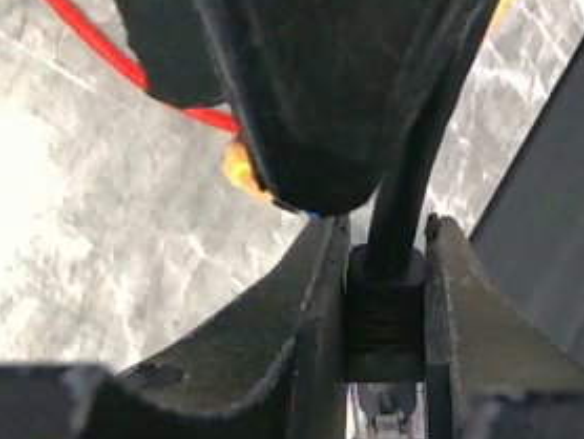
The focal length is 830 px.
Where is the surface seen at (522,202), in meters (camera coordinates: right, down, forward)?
(0.101, -0.007, 0.354)

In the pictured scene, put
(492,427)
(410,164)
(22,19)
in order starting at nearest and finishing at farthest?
(492,427) → (410,164) → (22,19)

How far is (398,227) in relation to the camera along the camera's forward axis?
115mm

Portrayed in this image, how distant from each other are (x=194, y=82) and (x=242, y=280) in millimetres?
217

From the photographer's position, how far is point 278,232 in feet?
1.132

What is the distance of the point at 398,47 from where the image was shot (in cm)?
8.9

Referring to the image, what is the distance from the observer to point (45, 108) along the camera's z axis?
33.1 centimetres

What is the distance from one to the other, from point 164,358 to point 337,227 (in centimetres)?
5.2

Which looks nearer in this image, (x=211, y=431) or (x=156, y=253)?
(x=211, y=431)

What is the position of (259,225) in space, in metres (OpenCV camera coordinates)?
(-0.012, 0.002, 0.344)

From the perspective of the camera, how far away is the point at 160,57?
0.128 metres

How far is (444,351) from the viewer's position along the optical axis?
8.5 cm

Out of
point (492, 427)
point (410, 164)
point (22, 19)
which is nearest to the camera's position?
point (492, 427)

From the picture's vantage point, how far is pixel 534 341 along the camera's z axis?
86 millimetres

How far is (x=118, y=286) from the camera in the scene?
0.340 m

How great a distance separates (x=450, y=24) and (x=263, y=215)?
25.6 cm

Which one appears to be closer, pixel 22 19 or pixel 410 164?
pixel 410 164

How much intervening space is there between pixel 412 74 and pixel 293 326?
3.1 cm

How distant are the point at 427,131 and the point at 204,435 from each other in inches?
2.62

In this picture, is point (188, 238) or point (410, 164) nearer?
point (410, 164)

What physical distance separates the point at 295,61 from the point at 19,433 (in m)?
0.056

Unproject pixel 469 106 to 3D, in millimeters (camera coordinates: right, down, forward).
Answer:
(77, -49, 349)

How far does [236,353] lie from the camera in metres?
0.087
